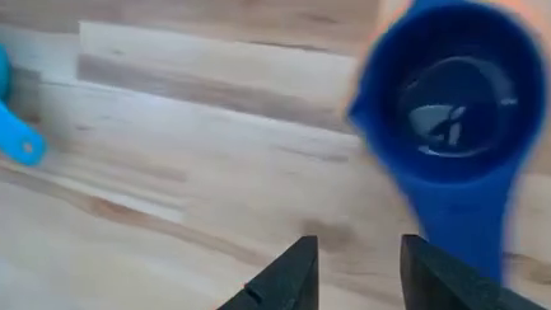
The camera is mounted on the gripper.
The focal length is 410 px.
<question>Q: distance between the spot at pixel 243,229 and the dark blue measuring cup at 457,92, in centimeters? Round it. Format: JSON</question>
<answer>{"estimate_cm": 16}</answer>
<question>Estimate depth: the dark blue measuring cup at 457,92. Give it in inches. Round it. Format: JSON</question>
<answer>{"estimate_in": 8}</answer>
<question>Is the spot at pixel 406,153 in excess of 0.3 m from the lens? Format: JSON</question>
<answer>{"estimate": false}</answer>
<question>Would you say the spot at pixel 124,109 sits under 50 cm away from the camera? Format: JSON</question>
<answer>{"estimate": true}</answer>
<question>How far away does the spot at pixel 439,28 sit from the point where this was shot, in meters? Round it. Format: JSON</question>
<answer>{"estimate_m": 0.18}</answer>
